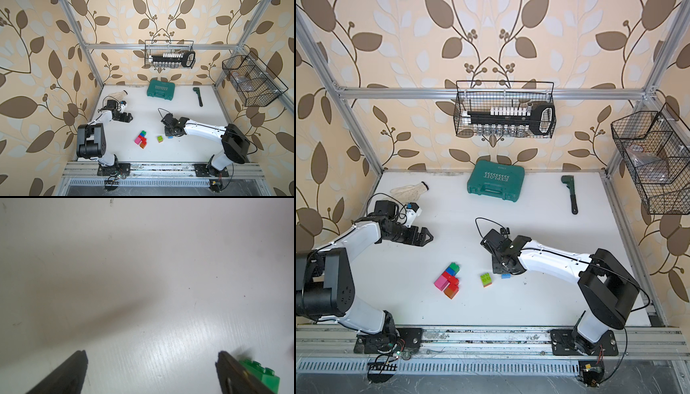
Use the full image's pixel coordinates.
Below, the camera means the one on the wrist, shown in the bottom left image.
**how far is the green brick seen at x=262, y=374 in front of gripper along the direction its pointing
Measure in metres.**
0.034

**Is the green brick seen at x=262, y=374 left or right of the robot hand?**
right

